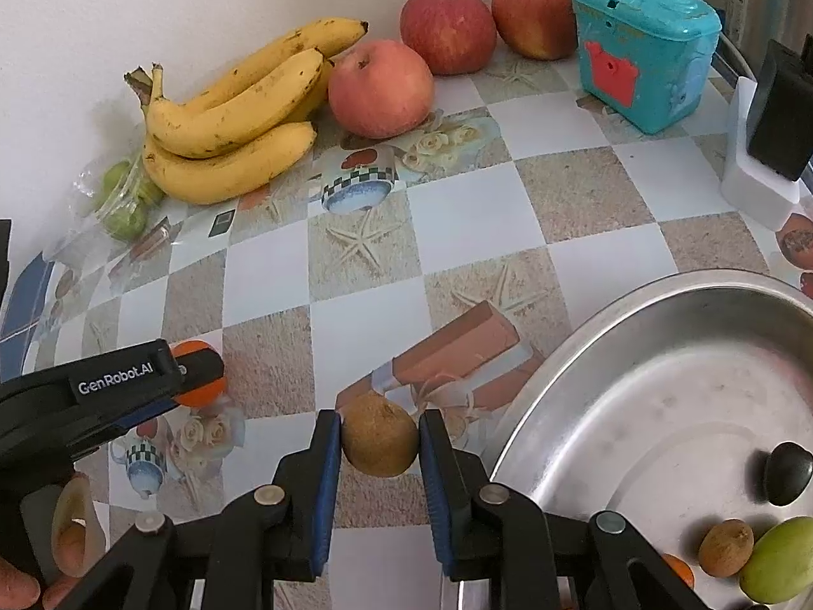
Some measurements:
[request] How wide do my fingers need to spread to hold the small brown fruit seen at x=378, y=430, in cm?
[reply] 2.8 centimeters
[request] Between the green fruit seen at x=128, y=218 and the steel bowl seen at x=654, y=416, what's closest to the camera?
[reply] the steel bowl
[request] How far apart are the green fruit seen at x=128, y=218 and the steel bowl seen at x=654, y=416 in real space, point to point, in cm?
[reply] 42.2 centimeters
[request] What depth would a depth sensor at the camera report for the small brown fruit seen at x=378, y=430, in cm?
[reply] 11.6 centimeters
